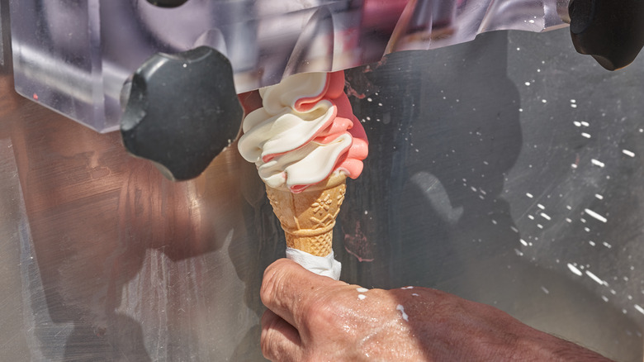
[INFO] width of the black knob at (182,111) in scene: 6 centimeters
[INFO] the waffle cone at (310,213) width (real): 5 centimeters
[INFO] width of the soft serve ice cream cone at (305,154) in scene: 7 centimeters
[INFO] nearer the camera, the waffle cone at (310,213) or the black knob at (182,111): The black knob
